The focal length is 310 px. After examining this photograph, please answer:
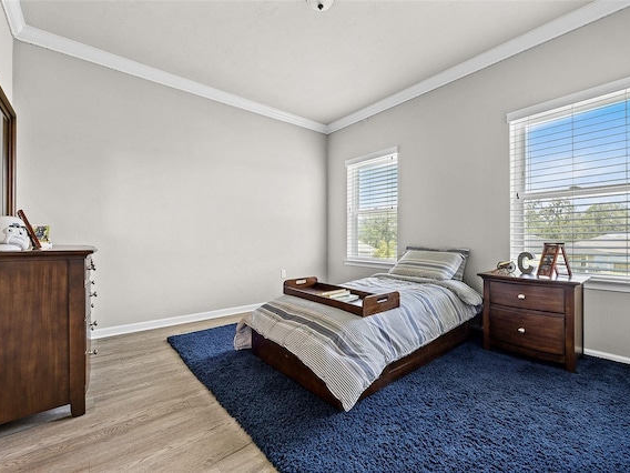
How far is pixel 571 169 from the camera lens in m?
2.48

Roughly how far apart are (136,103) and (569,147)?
4115mm

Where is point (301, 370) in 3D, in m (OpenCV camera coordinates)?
(-0.09, 0.86, 1.98)

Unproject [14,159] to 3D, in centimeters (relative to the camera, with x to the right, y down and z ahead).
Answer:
(-242, -62, 253)

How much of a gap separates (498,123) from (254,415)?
319 cm

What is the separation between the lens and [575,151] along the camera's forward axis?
2469 mm

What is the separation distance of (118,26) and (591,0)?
12.4 feet

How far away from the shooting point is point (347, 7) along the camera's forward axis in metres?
2.35

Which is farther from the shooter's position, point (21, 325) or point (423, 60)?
point (423, 60)

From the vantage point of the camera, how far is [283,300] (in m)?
2.39

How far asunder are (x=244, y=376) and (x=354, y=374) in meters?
0.88

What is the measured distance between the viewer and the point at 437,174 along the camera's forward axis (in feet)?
11.2

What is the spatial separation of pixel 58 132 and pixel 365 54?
2.95 metres

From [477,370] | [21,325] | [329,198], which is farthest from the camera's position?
[329,198]

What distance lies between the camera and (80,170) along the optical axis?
9.71ft

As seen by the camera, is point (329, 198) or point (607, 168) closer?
point (607, 168)

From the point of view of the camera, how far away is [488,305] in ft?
8.28

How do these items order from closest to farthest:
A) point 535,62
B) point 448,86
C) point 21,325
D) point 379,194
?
point 21,325
point 535,62
point 448,86
point 379,194

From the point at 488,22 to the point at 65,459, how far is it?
12.9ft

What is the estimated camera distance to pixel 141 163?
3.27 metres

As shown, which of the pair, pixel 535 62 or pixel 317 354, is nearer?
pixel 317 354

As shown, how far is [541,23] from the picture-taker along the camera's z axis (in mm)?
2513

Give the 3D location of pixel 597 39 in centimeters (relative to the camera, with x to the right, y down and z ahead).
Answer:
(220, -153, 232)
